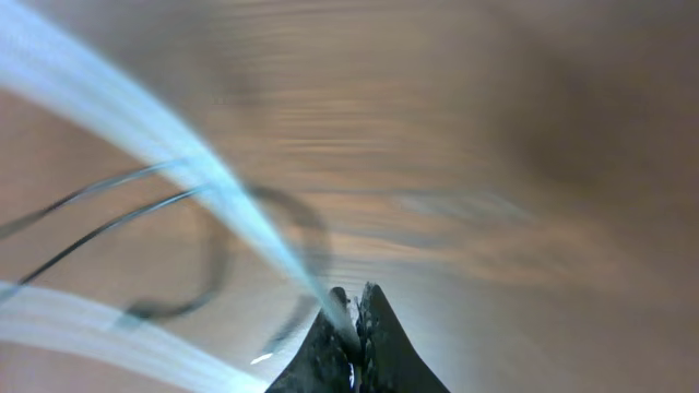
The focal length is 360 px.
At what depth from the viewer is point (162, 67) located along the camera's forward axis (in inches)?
13.26

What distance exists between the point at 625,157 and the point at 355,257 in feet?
0.583

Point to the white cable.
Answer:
(218,179)

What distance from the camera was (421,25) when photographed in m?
0.261

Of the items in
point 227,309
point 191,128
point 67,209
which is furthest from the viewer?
point 67,209

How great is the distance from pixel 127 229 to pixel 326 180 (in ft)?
0.649

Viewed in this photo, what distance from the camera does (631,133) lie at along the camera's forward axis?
0.686 feet

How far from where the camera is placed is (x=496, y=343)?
21.6cm

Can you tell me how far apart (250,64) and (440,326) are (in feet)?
0.837

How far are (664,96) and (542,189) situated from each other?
0.086m

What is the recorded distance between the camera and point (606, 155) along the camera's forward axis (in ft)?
0.694

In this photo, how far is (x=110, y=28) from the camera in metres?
0.368

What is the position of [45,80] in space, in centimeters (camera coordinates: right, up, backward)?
(-33.4, 12.7, -38.9)

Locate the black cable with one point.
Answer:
(109, 223)

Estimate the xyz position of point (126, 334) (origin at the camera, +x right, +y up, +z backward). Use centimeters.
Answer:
(-19.2, -12.2, -30.6)

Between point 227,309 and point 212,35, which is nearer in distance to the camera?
point 227,309

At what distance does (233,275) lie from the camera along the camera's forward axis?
0.922 ft

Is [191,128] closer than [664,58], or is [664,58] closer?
[664,58]

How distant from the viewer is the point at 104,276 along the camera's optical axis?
32.3 cm
